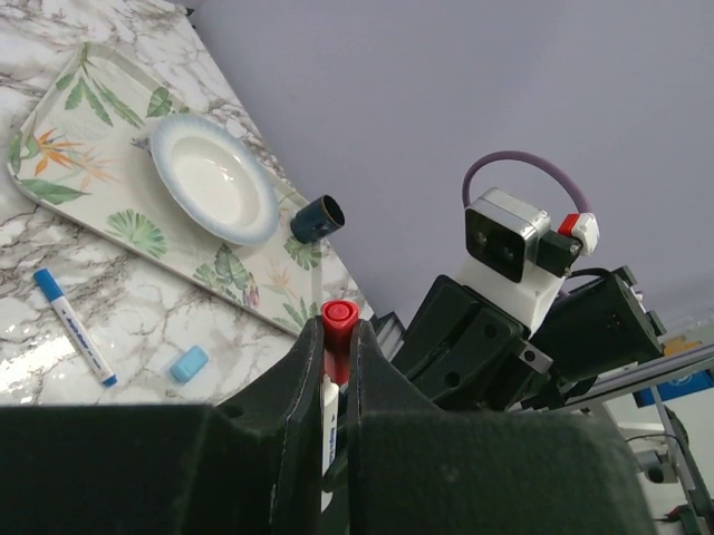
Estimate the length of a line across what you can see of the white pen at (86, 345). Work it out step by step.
True size ~ 12.3 cm
Edges: (39, 271), (112, 385)
Size in the image = sqrt((112 - 39)**2 + (385 - 271)**2) = 135 px
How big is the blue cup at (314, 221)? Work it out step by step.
True size ~ 9.6 cm
Edges: (293, 234), (339, 207)
Size in the image = sqrt((339 - 293)**2 + (234 - 207)**2) = 53 px
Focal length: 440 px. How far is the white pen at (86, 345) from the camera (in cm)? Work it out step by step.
Depth = focal length * true size / size in the image = 440 * 12.3 / 135 = 40.1 cm
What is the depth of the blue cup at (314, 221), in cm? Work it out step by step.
Depth = focal length * true size / size in the image = 440 * 9.6 / 53 = 79.7 cm
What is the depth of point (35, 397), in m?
0.351
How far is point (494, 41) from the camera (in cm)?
73.2
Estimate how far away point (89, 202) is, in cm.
46.8
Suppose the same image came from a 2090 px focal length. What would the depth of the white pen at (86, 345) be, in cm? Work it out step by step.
Depth = focal length * true size / size in the image = 2090 * 12.3 / 135 = 190.4 cm
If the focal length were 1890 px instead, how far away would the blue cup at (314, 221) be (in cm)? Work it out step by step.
Depth = focal length * true size / size in the image = 1890 * 9.6 / 53 = 342.3 cm
